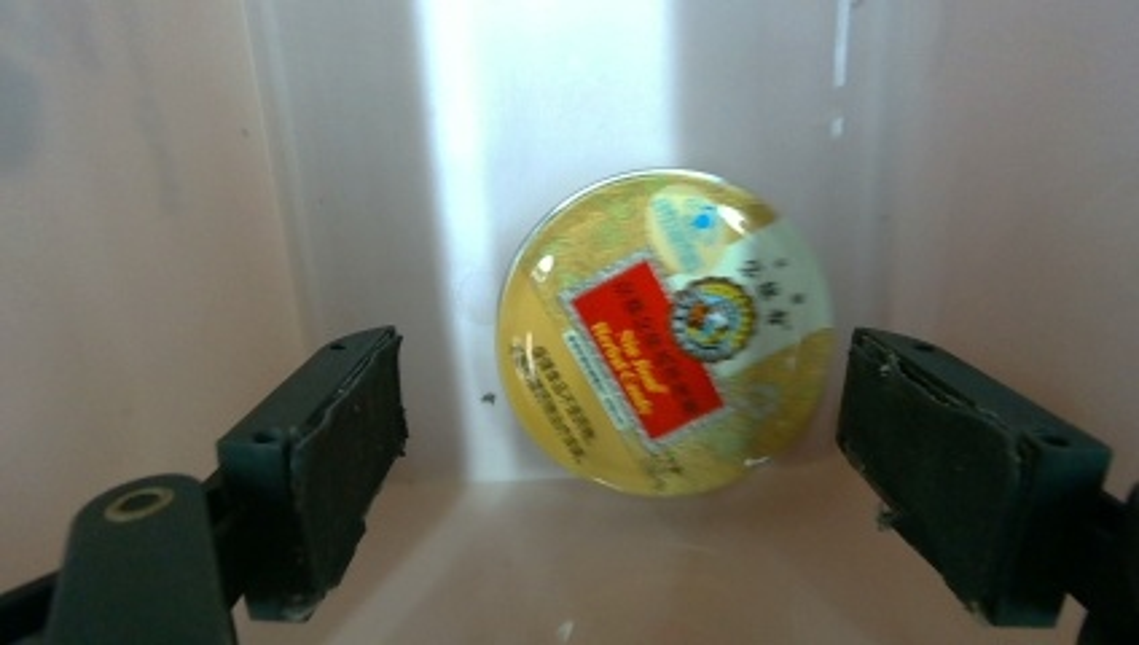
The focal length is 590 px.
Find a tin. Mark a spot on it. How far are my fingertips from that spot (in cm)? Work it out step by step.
Where the fingertips would meet: pixel (614, 355), depth ~ 11.2 cm
Tin: pixel (664, 329), depth ~ 12.0 cm
Forward = object depth - fingertip depth = 12.0 - 11.2 = 0.8 cm
Right of the fingertips ~ 1.1 cm
Down from the fingertips ~ -0.5 cm
Straight-line distance = sqrt(forward**2 + right**2 + down**2) = sqrt(0.8**2 + 1.1**2 + (-0.5)**2) = 1.4 cm
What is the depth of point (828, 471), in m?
0.145
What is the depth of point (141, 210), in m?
0.137
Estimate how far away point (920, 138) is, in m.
0.126
